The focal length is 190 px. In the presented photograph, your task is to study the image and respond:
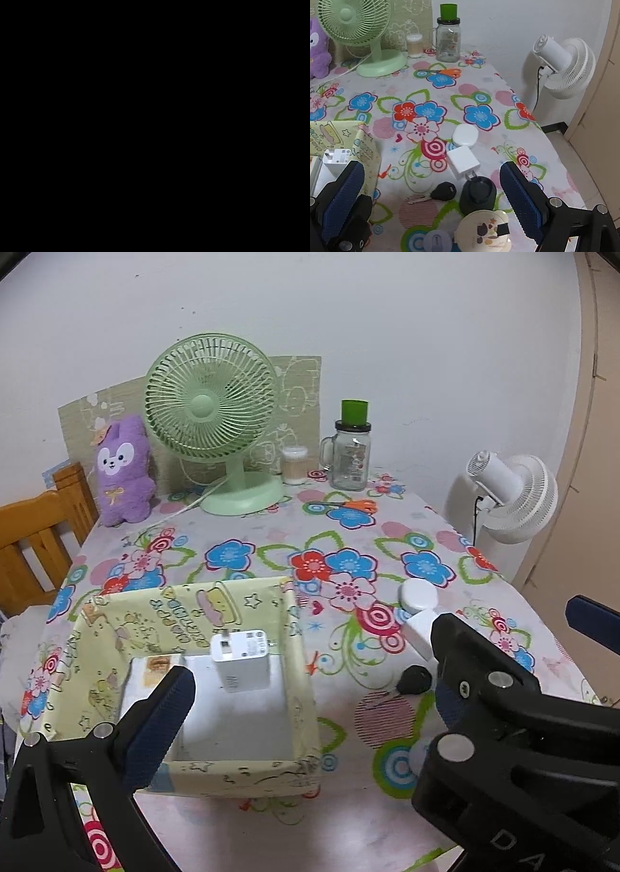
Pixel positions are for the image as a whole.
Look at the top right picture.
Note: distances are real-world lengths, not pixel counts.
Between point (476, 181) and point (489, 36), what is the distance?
61.4cm

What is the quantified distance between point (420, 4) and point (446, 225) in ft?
2.113

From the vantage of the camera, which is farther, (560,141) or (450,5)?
(560,141)

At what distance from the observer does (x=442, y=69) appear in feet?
1.758

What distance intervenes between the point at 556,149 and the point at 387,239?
1.358 meters

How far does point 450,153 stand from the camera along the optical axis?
0.298 metres

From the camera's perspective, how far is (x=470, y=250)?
0.205 metres

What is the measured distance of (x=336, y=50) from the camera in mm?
524

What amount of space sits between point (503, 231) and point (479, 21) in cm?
68.1

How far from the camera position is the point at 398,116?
37.9 centimetres

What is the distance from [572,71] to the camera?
620mm

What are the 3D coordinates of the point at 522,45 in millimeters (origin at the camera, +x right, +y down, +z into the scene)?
(275, -356, 766)

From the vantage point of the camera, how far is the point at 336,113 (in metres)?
0.362

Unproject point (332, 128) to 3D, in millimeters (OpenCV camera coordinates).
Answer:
(-194, 7, 224)

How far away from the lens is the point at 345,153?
22.6 cm

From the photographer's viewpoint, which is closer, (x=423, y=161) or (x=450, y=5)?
(x=423, y=161)

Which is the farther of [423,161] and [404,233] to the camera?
[423,161]
